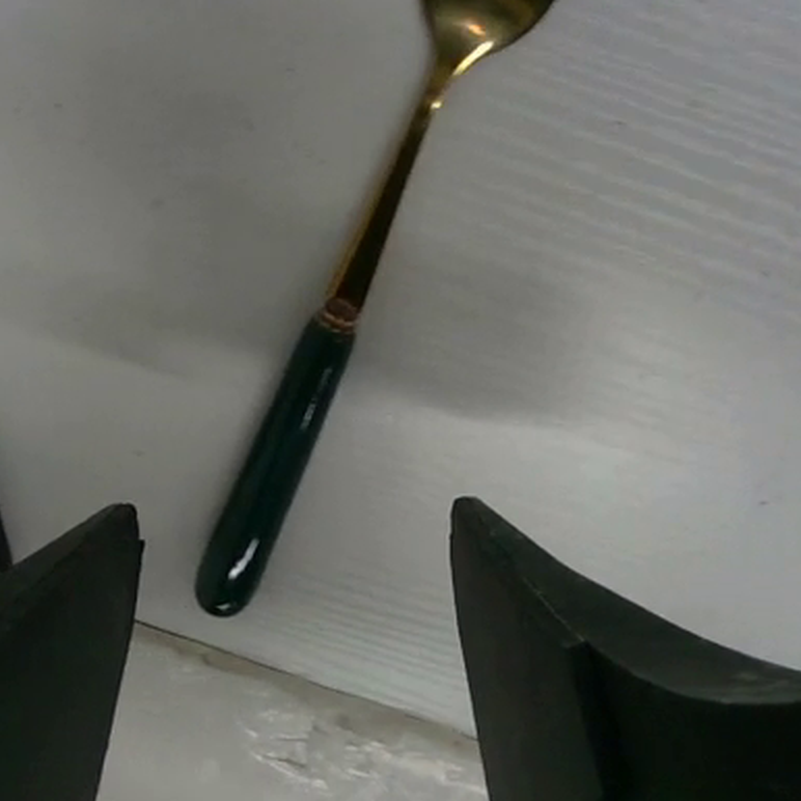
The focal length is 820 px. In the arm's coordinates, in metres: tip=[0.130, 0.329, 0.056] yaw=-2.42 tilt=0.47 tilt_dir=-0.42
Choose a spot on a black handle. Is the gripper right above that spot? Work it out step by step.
Black handle: at (341, 326)
Where the gripper would land: (330, 436)
Offset right in the picture ≈ 0.003 m
Offset up in the picture ≈ 0.027 m
Picture right, in the arm's axes = (cos(yaw), sin(yaw)) = (cos(-2.42), sin(-2.42)) = (-0.751, -0.661)
Picture up, in the arm's axes = (-sin(yaw), cos(yaw)) = (0.661, -0.751)
Move = offset right * picture right + offset up * picture up = 0.003 * (-0.751, -0.661) + 0.027 * (0.661, -0.751) = (0.016, -0.022) m
Goal = tip + move = (0.130, 0.329) + (0.016, -0.022) = (0.146, 0.307) m
Distance to move = sqrt(0.016^2 + (-0.022)^2) = 0.027 m
Lined up (within 0.02 m)? 0.027 >= 0.02, so no
